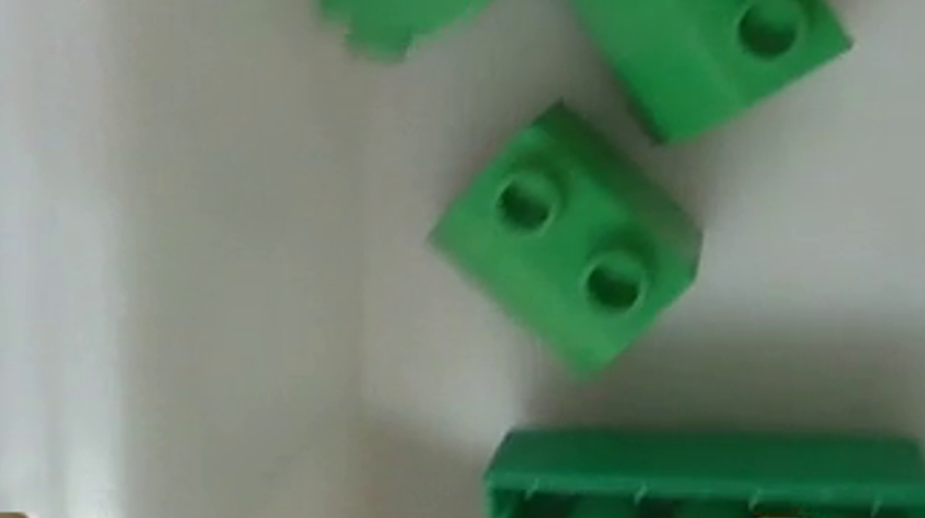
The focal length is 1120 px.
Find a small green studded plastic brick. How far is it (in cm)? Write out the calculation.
Pixel: (562, 229)
Endpoints: (491, 165), (655, 315)
Size in pixels = sqrt((655 - 491)**2 + (315 - 165)**2) = 222 px
Actual size ~ 3.0 cm
Depth = focal length * actual size / size in pixels = 1120 * 3.0 / 222 = 15.1 cm
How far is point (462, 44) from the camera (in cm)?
18.2
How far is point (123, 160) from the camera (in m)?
0.124
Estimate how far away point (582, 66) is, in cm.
17.6
